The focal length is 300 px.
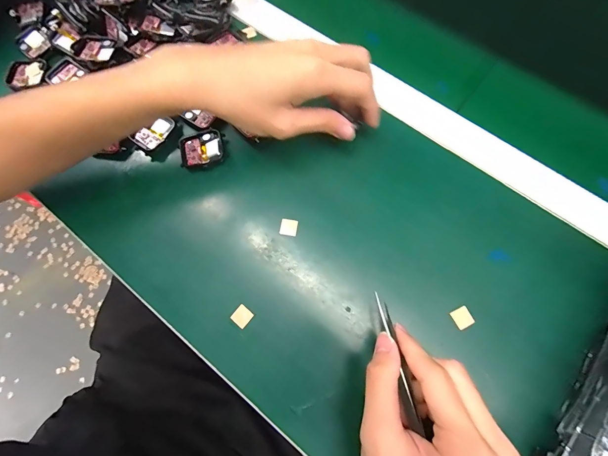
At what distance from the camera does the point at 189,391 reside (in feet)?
1.401

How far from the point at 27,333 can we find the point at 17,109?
1.147 m

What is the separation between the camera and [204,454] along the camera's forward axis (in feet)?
1.354

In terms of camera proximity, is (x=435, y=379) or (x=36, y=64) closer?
(x=435, y=379)

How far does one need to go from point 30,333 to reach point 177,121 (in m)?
1.137

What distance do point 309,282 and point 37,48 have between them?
0.412 metres

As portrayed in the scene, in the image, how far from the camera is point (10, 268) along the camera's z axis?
108.3cm

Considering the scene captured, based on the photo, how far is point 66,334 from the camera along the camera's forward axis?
3.312 feet

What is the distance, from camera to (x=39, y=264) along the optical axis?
3.544ft

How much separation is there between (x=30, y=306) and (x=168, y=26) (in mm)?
1142

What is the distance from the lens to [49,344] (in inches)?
39.61

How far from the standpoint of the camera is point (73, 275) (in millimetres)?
1059

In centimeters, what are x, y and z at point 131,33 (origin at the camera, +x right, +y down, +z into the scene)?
(-18.9, -21.2, 33.3)

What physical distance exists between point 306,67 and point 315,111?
4.0 cm

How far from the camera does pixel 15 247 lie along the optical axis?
110.1cm

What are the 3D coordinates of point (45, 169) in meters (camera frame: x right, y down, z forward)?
(-0.228, -0.052, 0.269)

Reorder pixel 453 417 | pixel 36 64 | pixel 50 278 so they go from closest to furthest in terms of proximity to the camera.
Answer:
pixel 453 417 < pixel 36 64 < pixel 50 278

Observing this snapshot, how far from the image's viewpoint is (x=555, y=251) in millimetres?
278

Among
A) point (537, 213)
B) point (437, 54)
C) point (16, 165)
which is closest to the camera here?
point (16, 165)

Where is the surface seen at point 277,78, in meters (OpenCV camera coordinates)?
(-0.019, -0.110, 0.225)

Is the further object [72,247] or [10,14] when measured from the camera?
[72,247]

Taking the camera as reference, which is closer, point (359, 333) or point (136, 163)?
point (359, 333)

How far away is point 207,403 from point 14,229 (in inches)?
46.48
